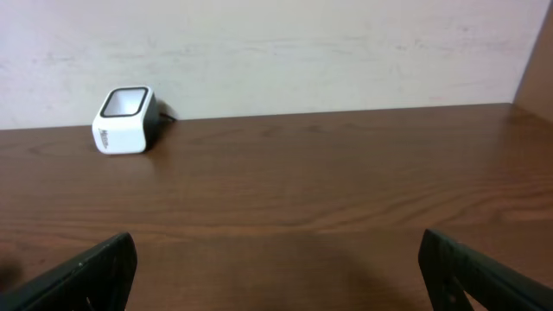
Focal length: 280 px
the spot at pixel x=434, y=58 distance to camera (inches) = 21.0
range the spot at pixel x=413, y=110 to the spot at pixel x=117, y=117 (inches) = 22.0
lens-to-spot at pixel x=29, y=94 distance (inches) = 21.8
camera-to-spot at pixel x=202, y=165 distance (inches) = 17.2
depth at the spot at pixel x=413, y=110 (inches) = 22.7
